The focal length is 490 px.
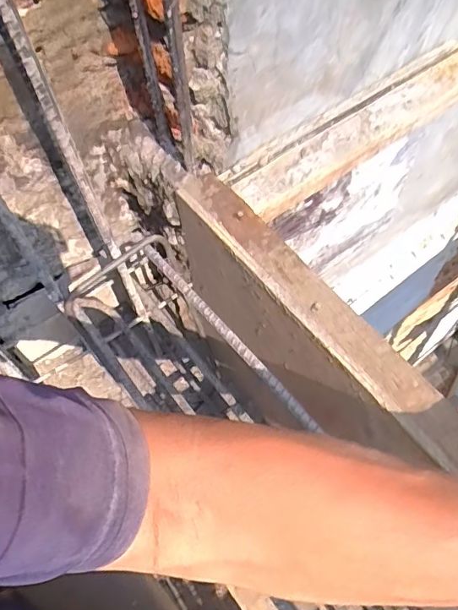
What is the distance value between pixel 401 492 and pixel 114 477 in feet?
0.432

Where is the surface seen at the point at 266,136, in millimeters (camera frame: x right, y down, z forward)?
(45, -198, 593)

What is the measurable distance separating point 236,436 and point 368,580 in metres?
0.090

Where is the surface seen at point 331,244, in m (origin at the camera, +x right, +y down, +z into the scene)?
(0.186, -0.108, 0.895)

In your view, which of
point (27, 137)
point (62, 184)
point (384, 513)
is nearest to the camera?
point (384, 513)

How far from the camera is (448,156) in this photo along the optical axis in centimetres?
101.8

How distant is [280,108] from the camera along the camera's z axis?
0.577 meters

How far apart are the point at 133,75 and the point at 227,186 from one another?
158 millimetres

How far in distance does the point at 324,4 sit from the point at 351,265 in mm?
629

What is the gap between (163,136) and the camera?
22.41 inches

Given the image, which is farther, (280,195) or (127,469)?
(280,195)

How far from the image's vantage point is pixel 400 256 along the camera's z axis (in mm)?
1325

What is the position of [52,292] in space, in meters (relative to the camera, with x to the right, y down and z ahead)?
(-0.199, -0.013, 0.563)

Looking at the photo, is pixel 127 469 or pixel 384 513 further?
pixel 384 513

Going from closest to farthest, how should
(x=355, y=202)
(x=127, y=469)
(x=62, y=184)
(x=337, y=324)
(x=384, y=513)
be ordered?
1. (x=127, y=469)
2. (x=384, y=513)
3. (x=337, y=324)
4. (x=62, y=184)
5. (x=355, y=202)

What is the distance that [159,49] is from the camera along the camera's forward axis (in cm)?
49.5

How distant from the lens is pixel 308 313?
1.556 ft

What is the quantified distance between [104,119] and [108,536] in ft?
1.675

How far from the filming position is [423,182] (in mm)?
1028

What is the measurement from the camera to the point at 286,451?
223 mm

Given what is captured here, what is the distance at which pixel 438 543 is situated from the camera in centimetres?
21.3

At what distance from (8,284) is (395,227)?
0.820 metres

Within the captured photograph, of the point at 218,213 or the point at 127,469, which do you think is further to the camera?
the point at 218,213
